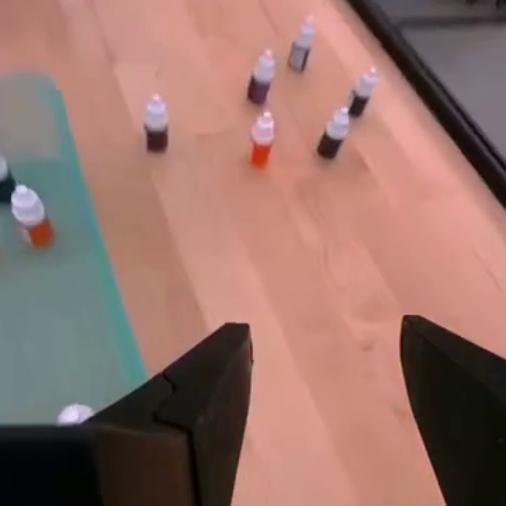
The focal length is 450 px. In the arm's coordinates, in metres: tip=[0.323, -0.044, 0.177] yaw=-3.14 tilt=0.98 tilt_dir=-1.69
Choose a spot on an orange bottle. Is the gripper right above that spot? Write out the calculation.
Orange bottle: at (263, 128)
Going straight down, the gripper lands at: (243, 469)
Offset right in the picture ≈ -0.003 m
Offset up in the picture ≈ 0.237 m
Picture right, in the arm's axes = (cos(yaw), sin(yaw)) = (cos(-3.14), sin(-3.14)) = (-1.000, -0.002)
Picture up, in the arm's axes = (-sin(yaw), cos(yaw)) = (0.002, -1.000)
Move = offset right · picture right + offset up · picture up = -0.003 · (-1.000, -0.002) + 0.237 · (0.002, -1.000) = (0.003, -0.237) m
Target = tip + move = (0.323, -0.044) + (0.003, -0.237) = (0.326, -0.281) m
Length of the move = √(0.003² + (-0.237)²) = 0.237 m
Lined up (within 0.02 m)? 0.237 ≥ 0.02, so no
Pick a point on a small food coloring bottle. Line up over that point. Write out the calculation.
Small food coloring bottle: at (30, 212)
Going straight down, the gripper lands at: (243, 469)
Offset right in the picture ≈ -0.142 m
Offset up in the picture ≈ 0.129 m
Picture right, in the arm's axes = (cos(yaw), sin(yaw)) = (cos(-3.14), sin(-3.14)) = (-1.000, -0.002)
Picture up, in the arm's axes = (-sin(yaw), cos(yaw)) = (0.002, -1.000)
Move = offset right · picture right + offset up · picture up = -0.142 · (-1.000, -0.002) + 0.129 · (0.002, -1.000) = (0.142, -0.129) m
Target = tip + move = (0.323, -0.044) + (0.142, -0.129) = (0.465, -0.173) m
Length of the move = √(0.142² + (-0.129)²) = 0.192 m
Lined up before the move (within 0.02 m)? 0.192 ≥ 0.02, so no
